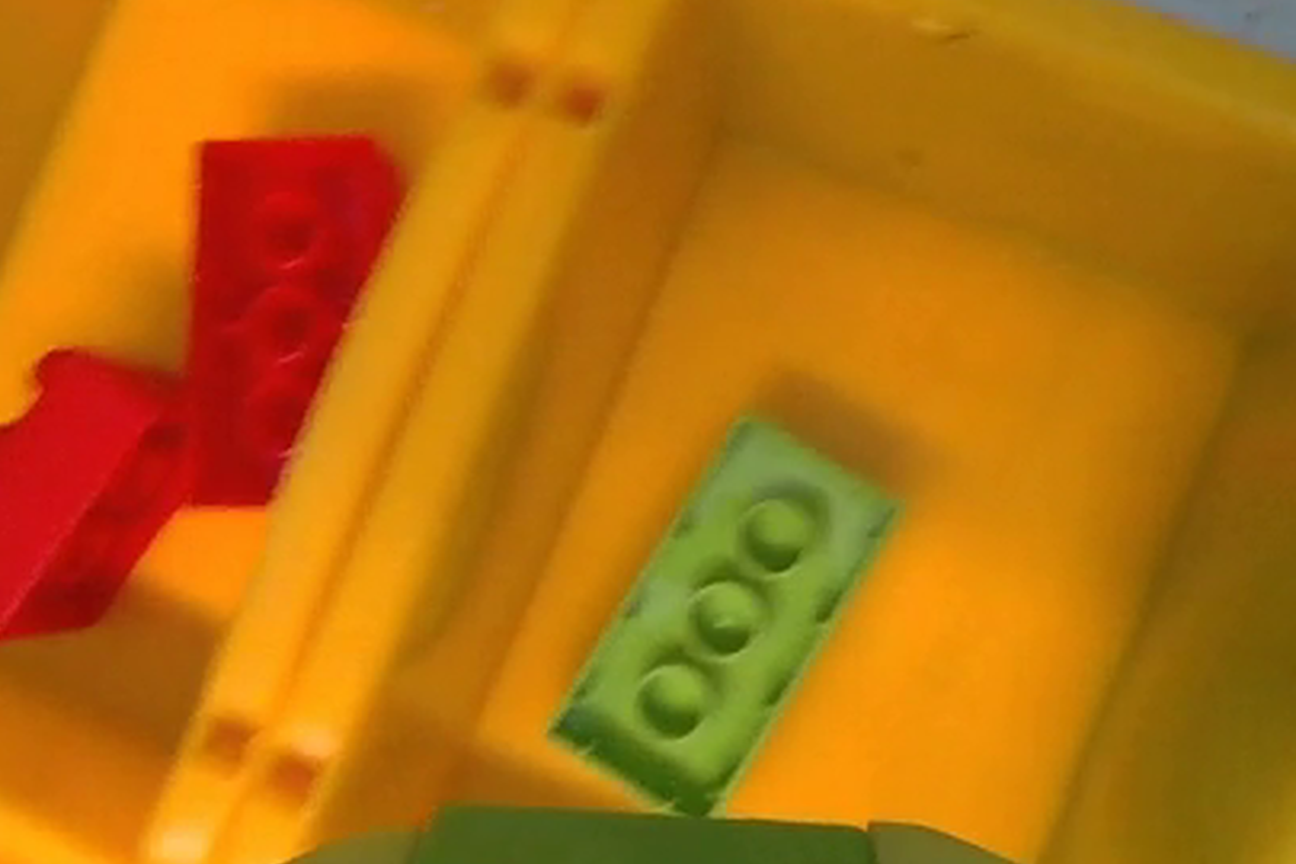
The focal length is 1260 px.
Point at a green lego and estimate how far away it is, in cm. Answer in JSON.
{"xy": [740, 590], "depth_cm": 20.7}
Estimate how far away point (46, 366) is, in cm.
20.7
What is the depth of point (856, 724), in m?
0.21
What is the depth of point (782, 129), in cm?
21.0
